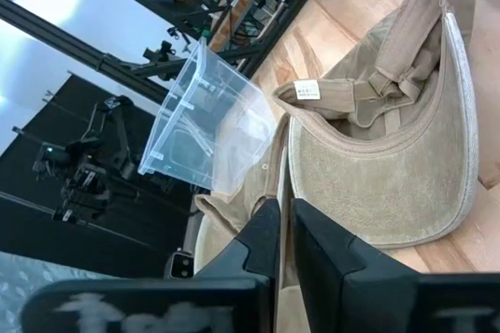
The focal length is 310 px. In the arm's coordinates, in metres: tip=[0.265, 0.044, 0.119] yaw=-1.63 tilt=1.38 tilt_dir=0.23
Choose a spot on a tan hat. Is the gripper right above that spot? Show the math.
Tan hat: at (384, 140)
Going straight down, the gripper lands at: (496, 308)
Error right in the image ≈ -0.006 m
Error up in the image ≈ 0.144 m
Image right, in the arm's axes = (cos(yaw), sin(yaw)) = (cos(-1.63), sin(-1.63)) = (-0.059, -0.998)
Image up, in the arm's axes = (-sin(yaw), cos(yaw)) = (0.998, -0.059)
Move = error right · image right + error up · image up = -0.006 · (-0.059, -0.998) + 0.144 · (0.998, -0.059) = (0.144, -0.003) m
New position = tip + move = (0.265, 0.044) + (0.144, -0.003) = (0.409, 0.041) m
Distance to move = √(0.144² + (-0.003)²) = 0.144 m
Lined up (within 0.02 m)? 0.144 ≥ 0.02, so no
